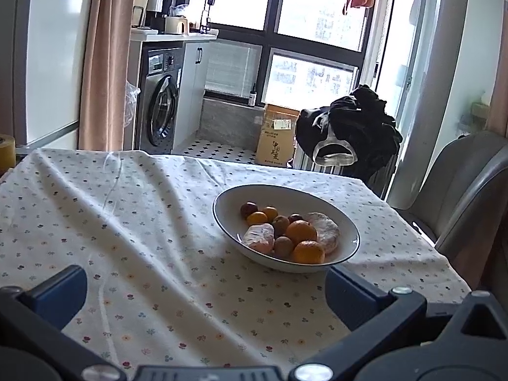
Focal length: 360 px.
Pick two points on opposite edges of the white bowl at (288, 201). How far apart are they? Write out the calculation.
Actual span ≈ 20.4 cm
Opposite edges: (213, 212), (358, 246)
Apparent span = √((358 - 213)² + (246 - 212)²) = 149 px
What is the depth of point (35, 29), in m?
0.957
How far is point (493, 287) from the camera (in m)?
1.107
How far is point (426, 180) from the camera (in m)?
1.322
